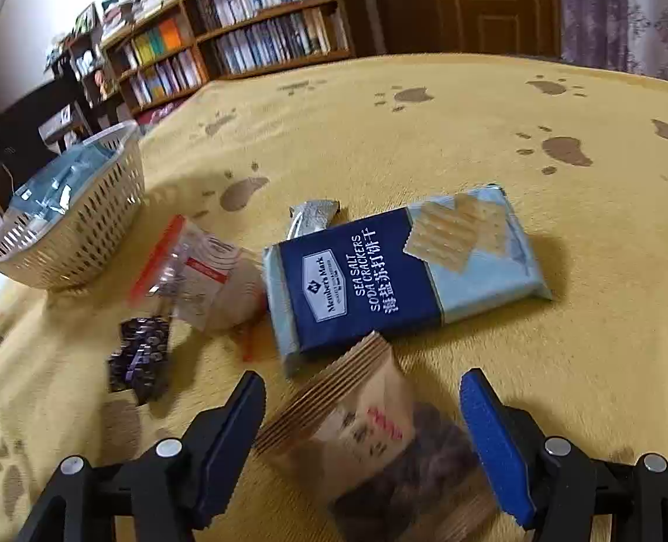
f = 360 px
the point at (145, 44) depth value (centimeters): 165.0
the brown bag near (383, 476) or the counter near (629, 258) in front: brown bag
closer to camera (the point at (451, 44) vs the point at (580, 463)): point at (580, 463)
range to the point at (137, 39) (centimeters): 163.6
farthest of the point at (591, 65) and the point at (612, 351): point at (591, 65)
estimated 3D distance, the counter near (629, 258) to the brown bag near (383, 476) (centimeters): 15.9
